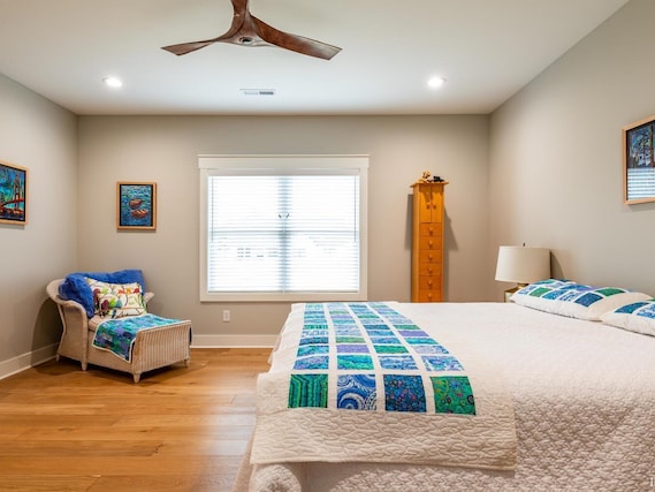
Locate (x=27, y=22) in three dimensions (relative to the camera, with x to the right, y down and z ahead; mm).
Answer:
(-1983, -1474, 2631)

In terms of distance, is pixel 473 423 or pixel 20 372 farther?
pixel 20 372

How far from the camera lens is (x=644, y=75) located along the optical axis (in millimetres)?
2365

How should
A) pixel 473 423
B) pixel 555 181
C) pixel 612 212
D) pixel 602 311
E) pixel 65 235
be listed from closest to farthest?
pixel 473 423, pixel 602 311, pixel 612 212, pixel 555 181, pixel 65 235

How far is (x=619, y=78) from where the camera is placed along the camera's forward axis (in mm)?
2556

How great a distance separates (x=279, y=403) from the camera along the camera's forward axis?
4.06 ft

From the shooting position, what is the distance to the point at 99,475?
6.38ft

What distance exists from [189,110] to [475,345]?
3.87 meters

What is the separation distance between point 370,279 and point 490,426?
133 inches

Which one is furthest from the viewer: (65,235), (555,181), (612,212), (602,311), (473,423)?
(65,235)

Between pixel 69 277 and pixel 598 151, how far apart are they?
4388 millimetres

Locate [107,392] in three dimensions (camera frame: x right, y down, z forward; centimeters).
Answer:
(-171, 113, 310)

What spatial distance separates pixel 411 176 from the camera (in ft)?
14.9

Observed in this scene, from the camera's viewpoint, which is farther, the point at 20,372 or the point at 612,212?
the point at 20,372

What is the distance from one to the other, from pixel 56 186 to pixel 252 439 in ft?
13.2

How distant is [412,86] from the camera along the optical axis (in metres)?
3.75

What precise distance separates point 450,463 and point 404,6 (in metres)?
2.49

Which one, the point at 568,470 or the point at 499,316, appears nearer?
the point at 568,470

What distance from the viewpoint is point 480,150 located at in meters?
4.58

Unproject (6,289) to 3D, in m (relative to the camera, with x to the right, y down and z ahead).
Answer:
(-2.80, 0.38, 3.47)

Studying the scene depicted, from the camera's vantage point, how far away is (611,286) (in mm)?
2636

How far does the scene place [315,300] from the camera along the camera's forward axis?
4557 mm

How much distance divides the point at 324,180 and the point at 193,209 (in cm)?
150
